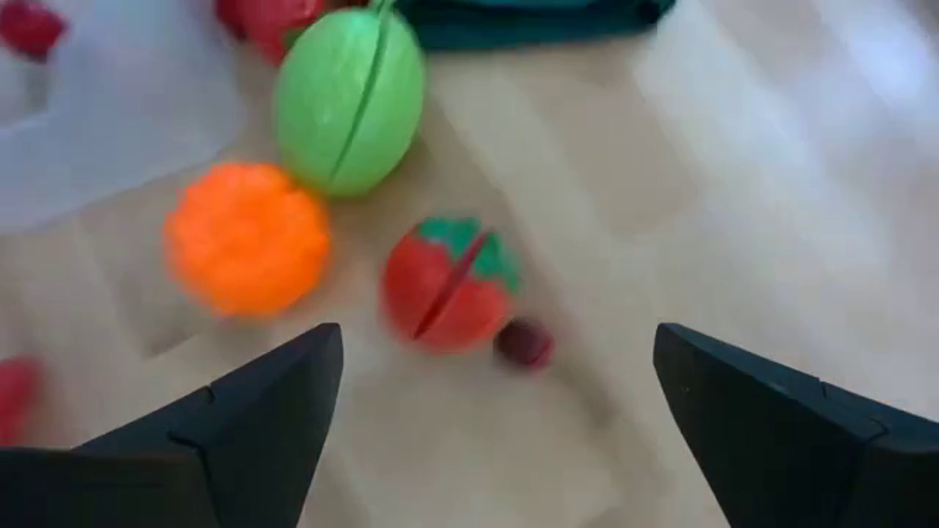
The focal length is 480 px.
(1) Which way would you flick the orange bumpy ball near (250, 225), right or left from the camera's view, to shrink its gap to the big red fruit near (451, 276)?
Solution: right
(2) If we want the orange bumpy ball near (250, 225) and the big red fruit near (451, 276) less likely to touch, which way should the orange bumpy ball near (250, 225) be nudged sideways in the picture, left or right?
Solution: left
